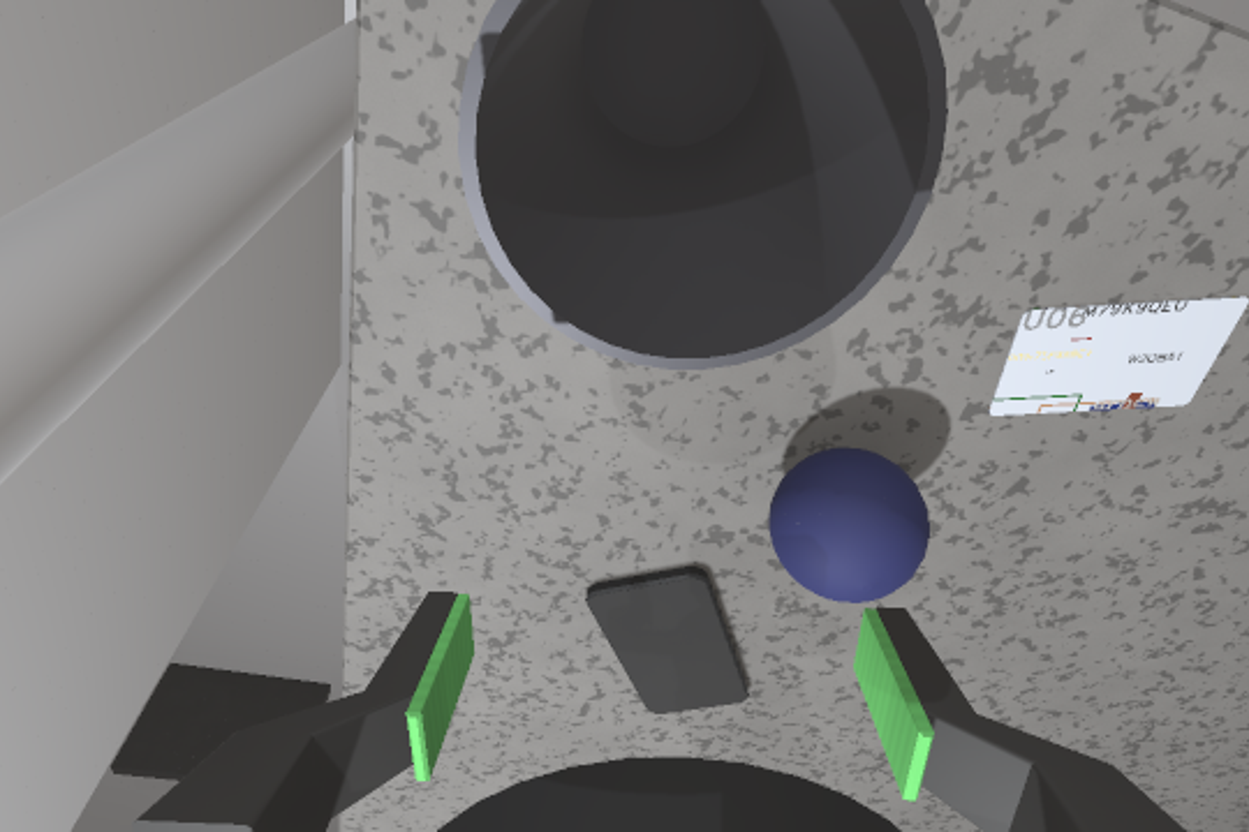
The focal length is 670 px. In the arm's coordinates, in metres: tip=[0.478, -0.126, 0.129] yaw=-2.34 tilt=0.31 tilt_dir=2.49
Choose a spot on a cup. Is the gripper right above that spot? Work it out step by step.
Cup: pixel (699, 165)
Spot straight below the gripper: (647, 228)
Offset right in the image ~ 0.016 m
Offset up in the image ~ 0.029 m
Image right, in the arm's axes = (cos(yaw), sin(yaw)) = (cos(-2.34), sin(-2.34)) = (-0.696, -0.718)
Image up, in the arm's axes = (-sin(yaw), cos(yaw)) = (0.718, -0.696)
Move = offset right * image right + offset up * image up = 0.016 * (-0.696, -0.718) + 0.029 * (0.718, -0.696) = (0.010, -0.032) m
Goal = tip + move = (0.478, -0.126) + (0.010, -0.032) = (0.488, -0.158) m
Length of the move = sqrt(0.010**2 + (-0.032)**2) = 0.034 m
Lined up (within 0.02 m)? 0.034 >= 0.02, so no
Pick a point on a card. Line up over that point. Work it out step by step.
Card: pixel (1113, 354)
Spot straight below the gripper: (647, 228)
Offset right in the image ~ 0.194 m
Offset up in the image ~ -0.052 m
Image right, in the arm's axes = (cos(yaw), sin(yaw)) = (cos(-2.34), sin(-2.34)) = (-0.696, -0.718)
Image up, in the arm's axes = (-sin(yaw), cos(yaw)) = (0.718, -0.696)
Move = offset right * image right + offset up * image up = 0.194 * (-0.696, -0.718) + (-0.052) * (0.718, -0.696) = (-0.172, -0.103) m
Goal = tip + move = (0.478, -0.126) + (-0.172, -0.103) = (0.306, -0.229) m
Length of the move = sqrt((-0.172)**2 + (-0.103)**2) = 0.200 m
Lined up to begin with (within 0.02 m)? 0.200 >= 0.02, so no
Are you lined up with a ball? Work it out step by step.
Ball: pixel (850, 525)
Spot straight below the gripper: (647, 228)
Offset right in the image ~ 0.080 m
Offset up in the image ~ -0.096 m
Image right, in the arm's axes = (cos(yaw), sin(yaw)) = (cos(-2.34), sin(-2.34)) = (-0.696, -0.718)
Image up, in the arm's axes = (-sin(yaw), cos(yaw)) = (0.718, -0.696)
Move = offset right * image right + offset up * image up = 0.080 * (-0.696, -0.718) + (-0.096) * (0.718, -0.696) = (-0.125, 0.009) m
Goal = tip + move = (0.478, -0.126) + (-0.125, 0.009) = (0.353, -0.117) m
Length of the move = sqrt((-0.125)**2 + 0.009**2) = 0.125 m
Lined up (within 0.02 m)? 0.125 >= 0.02, so no
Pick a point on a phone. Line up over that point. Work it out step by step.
Phone: pixel (669, 639)
Spot straight below the gripper: (647, 228)
Offset right in the image ~ 0.019 m
Offset up in the image ~ -0.253 m
Image right, in the arm's axes = (cos(yaw), sin(yaw)) = (cos(-2.34), sin(-2.34)) = (-0.696, -0.718)
Image up, in the arm's axes = (-sin(yaw), cos(yaw)) = (0.718, -0.696)
Move = offset right * image right + offset up * image up = 0.019 * (-0.696, -0.718) + (-0.253) * (0.718, -0.696) = (-0.195, 0.162) m
Goal = tip + move = (0.478, -0.126) + (-0.195, 0.162) = (0.283, 0.036) m
Length of the move = sqrt((-0.195)**2 + 0.162**2) = 0.254 m
Lined up to begin with (within 0.02 m)? 0.254 >= 0.02, so no
